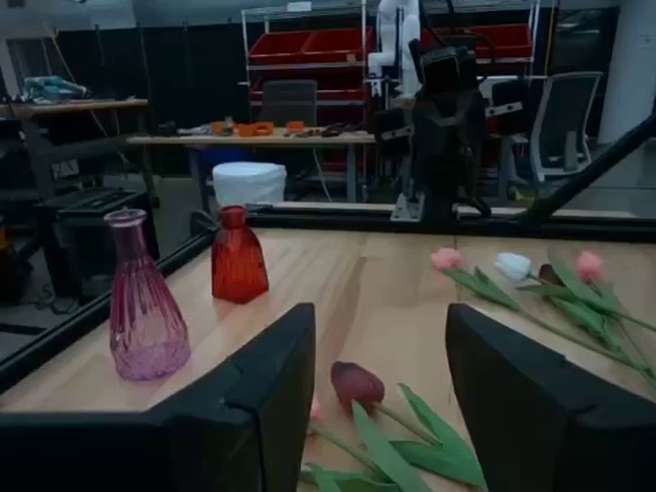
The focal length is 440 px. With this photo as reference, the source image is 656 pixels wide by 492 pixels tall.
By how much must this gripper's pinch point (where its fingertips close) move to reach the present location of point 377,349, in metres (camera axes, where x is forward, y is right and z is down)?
(0.332, 0.035, 0.083)

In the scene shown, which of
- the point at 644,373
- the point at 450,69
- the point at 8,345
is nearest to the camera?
the point at 644,373

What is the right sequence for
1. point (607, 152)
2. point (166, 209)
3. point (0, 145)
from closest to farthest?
point (607, 152)
point (0, 145)
point (166, 209)

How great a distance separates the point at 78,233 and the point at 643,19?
480.4 centimetres

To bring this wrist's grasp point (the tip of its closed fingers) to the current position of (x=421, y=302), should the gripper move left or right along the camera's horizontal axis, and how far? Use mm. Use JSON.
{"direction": "right", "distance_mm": 97}

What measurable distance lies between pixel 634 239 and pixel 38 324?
242.5cm

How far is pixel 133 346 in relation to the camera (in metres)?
0.407

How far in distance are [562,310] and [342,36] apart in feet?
11.849

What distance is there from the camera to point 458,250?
0.675m

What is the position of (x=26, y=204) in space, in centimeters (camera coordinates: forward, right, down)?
(312.1, -207.8, -28.8)

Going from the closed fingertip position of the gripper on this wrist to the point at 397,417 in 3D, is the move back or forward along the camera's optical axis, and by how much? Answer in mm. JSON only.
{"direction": "forward", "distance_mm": 241}

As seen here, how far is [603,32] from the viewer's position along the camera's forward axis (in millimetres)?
3930

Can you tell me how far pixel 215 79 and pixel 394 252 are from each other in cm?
384.4

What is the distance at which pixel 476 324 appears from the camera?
0.090 metres

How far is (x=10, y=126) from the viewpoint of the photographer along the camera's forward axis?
10.528 feet

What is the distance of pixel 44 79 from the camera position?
3.676 meters

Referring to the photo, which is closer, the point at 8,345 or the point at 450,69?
the point at 450,69

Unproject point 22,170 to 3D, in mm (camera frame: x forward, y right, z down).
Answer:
(3282, -2214, -550)

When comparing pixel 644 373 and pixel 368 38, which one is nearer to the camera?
pixel 644 373

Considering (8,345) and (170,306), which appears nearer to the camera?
(170,306)

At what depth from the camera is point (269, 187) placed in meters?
2.561

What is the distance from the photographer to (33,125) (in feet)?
9.898

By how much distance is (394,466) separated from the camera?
29.9cm

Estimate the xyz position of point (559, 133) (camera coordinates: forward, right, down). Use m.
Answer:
(2.819, 1.517, -0.739)

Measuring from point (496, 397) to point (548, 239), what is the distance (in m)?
0.708

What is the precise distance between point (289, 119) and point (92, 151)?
58.86 inches

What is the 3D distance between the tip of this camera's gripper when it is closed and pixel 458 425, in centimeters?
27.2
